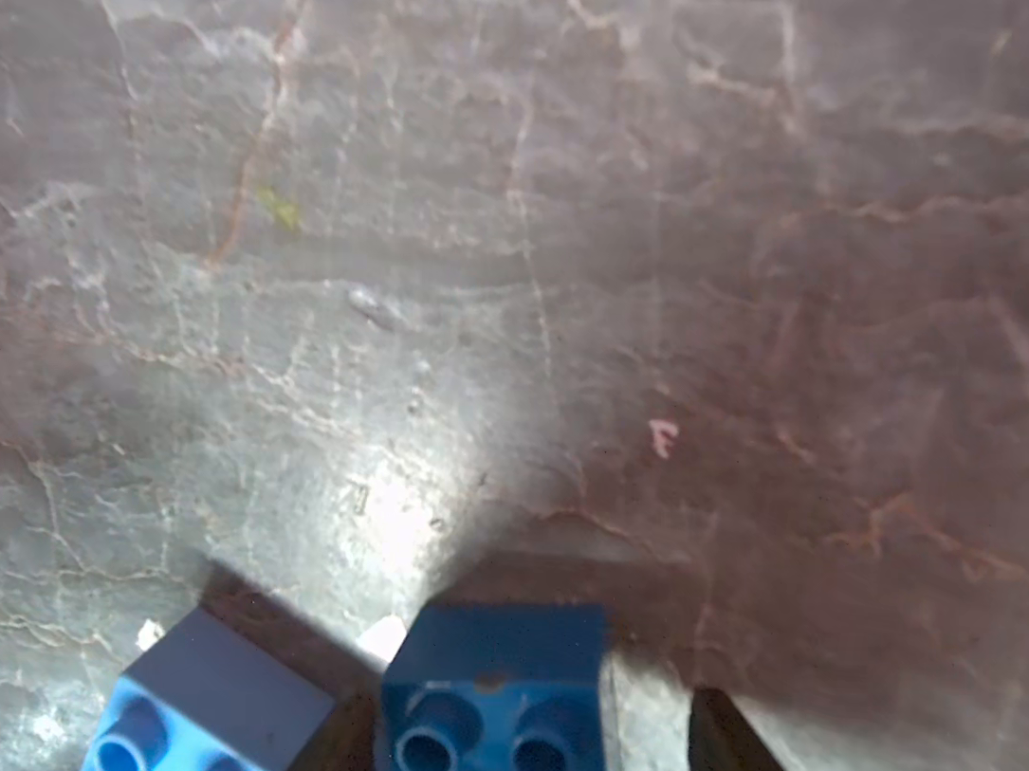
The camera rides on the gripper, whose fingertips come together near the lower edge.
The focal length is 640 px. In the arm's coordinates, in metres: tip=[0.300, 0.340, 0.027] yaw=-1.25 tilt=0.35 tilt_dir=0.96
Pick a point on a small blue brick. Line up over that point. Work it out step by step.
Small blue brick: at (501, 752)
Going straight down, the gripper lands at: (526, 737)
Error right in the image ≈ -0.003 m
Error up in the image ≈ 0.001 m
Image right, in the arm's axes = (cos(yaw), sin(yaw)) = (cos(-1.25), sin(-1.25)) = (0.315, -0.949)
Image up, in the arm's axes = (-sin(yaw), cos(yaw)) = (0.949, 0.315)
Move = error right × image right + error up × image up = -0.003 × (0.315, -0.949) + 0.001 × (0.949, 0.315) = (0.000, 0.003) m
Goal = tip + move = (0.300, 0.340) + (0.000, 0.003) = (0.300, 0.343) m
Distance to move = √(0.000² + 0.003²) = 0.003 m
Lined up before moving (within 0.02 m)? 0.003 < 0.02, so yes
